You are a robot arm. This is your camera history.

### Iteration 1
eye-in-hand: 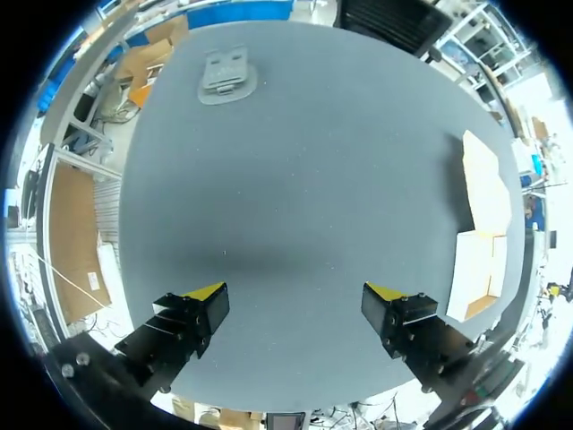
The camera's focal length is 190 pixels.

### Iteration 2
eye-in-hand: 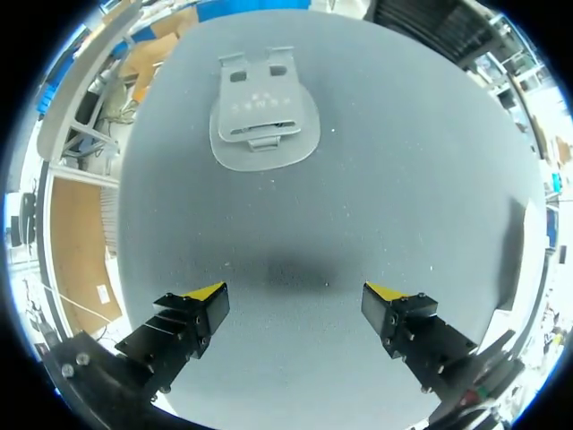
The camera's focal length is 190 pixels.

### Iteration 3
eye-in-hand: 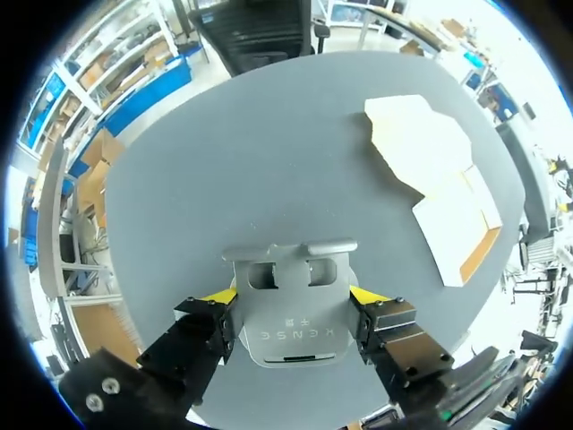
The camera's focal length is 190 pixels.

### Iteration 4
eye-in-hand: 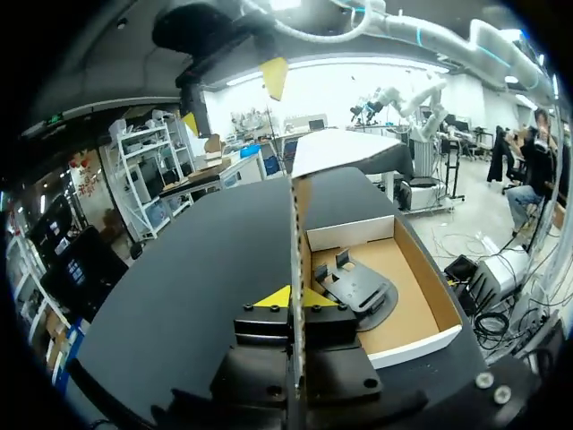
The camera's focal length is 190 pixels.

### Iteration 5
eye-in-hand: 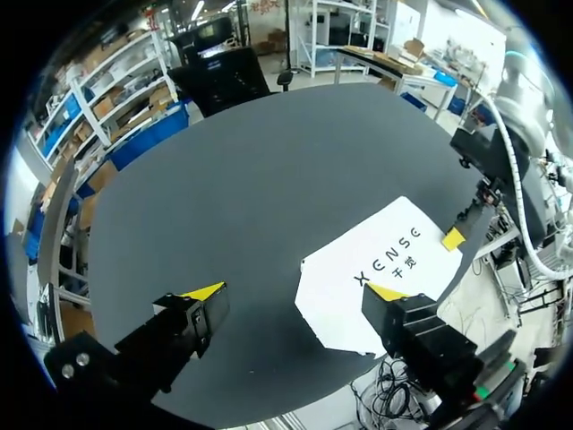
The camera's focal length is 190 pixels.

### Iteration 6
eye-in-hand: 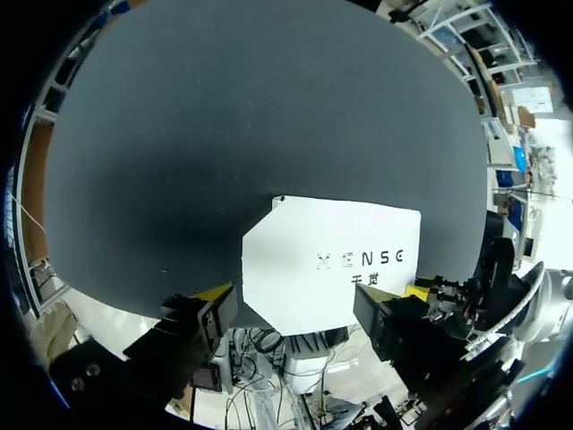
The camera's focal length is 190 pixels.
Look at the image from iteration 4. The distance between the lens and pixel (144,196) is 84 inches.
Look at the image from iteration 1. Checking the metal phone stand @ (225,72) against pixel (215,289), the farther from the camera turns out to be the metal phone stand @ (225,72).
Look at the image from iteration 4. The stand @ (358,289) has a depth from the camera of 8 inches.
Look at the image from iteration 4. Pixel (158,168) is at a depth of 95 inches.
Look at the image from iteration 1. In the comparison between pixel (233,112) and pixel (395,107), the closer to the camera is pixel (233,112).
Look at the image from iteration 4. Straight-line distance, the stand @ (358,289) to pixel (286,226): 9 inches.
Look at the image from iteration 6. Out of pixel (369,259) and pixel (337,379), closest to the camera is pixel (369,259).
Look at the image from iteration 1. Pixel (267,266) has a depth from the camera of 8 inches.
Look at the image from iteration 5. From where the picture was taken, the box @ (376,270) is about 10 inches away.
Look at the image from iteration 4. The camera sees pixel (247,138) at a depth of 174 inches.
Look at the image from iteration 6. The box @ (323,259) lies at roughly 7 inches from the camera.
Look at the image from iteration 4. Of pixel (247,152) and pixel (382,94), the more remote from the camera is pixel (247,152).
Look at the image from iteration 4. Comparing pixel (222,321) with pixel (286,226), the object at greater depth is pixel (286,226).
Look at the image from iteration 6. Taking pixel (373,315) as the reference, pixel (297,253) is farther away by 4 inches.
